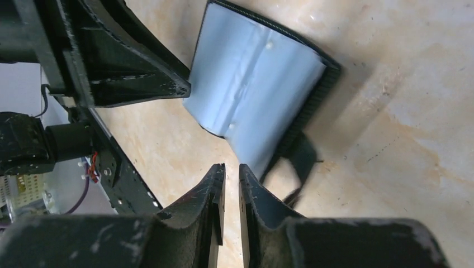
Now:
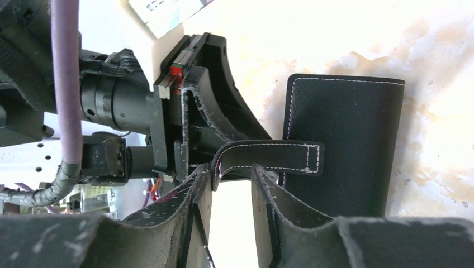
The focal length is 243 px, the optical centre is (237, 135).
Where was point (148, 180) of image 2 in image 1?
[84, 162]
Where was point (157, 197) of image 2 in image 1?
[100, 177]
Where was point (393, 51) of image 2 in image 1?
out of view
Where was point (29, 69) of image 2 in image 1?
out of view
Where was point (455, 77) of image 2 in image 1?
out of view
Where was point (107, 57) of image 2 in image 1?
out of view
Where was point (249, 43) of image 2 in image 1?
out of view
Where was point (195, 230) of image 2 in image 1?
on the gripper
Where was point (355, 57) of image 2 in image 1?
out of view
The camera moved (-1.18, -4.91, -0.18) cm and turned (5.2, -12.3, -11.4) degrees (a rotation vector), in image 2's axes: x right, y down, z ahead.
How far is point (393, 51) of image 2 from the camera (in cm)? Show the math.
Match in image 1: out of view, so can't triangulate
Estimated depth ≈ 15.9 cm
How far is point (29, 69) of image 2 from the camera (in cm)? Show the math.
Match in image 1: out of view, so can't triangulate
Estimated depth ≈ 13.7 cm
